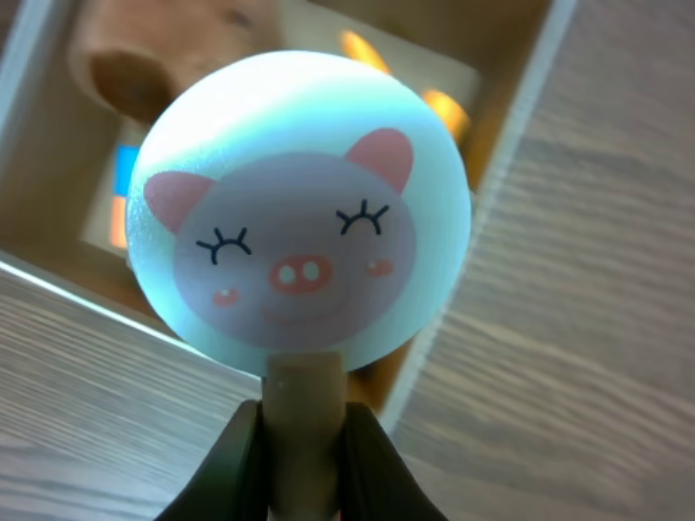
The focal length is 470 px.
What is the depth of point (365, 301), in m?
0.080
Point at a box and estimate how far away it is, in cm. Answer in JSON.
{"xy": [474, 45], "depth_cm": 25.1}
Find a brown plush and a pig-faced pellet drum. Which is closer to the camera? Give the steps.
Brown plush: pixel (149, 44), depth ≈ 16.9 cm
Pig-faced pellet drum: pixel (297, 226), depth ≈ 7.5 cm
Depths: 7.5 < 16.9
Closer: pig-faced pellet drum
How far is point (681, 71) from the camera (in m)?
0.268
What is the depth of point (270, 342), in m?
0.081
